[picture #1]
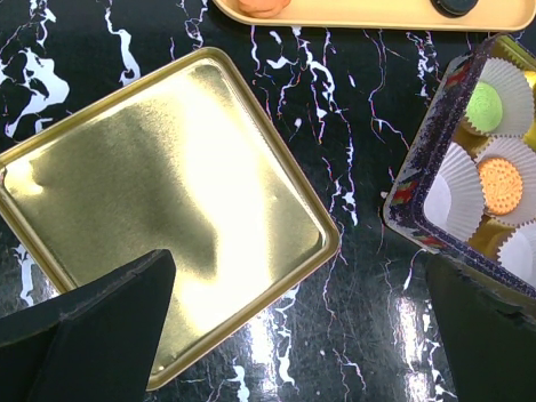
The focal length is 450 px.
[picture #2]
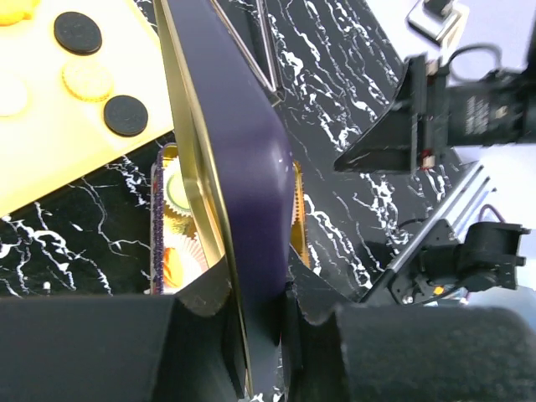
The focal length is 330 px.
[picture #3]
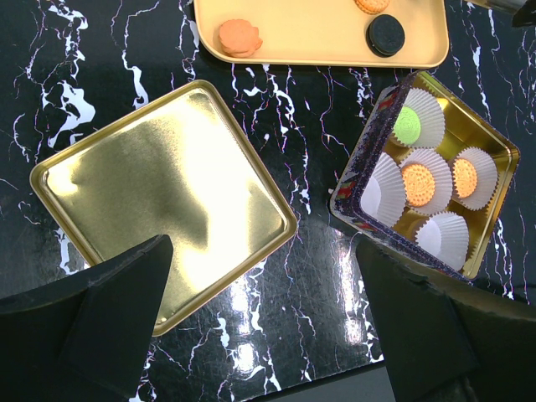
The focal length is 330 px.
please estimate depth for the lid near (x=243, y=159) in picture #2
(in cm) Approximately 6.2cm.
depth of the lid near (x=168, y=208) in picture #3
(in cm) Roughly 30.0cm.
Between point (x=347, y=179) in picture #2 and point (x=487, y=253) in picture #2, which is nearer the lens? The closer one is point (x=487, y=253) in picture #2.
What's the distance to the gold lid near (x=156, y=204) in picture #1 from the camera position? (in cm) 31.1cm from the camera.
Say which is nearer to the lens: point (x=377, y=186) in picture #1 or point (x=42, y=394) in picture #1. Should be point (x=42, y=394) in picture #1.
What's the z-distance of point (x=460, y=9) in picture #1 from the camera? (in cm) Roughly 37.1cm from the viewpoint.
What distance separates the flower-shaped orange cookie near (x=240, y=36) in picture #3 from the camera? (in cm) Roughly 30.8cm.
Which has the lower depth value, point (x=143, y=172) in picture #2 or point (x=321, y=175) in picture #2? Point (x=143, y=172) in picture #2 is nearer.
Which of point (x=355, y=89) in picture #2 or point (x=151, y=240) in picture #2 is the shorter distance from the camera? Point (x=151, y=240) in picture #2 is the nearer one.
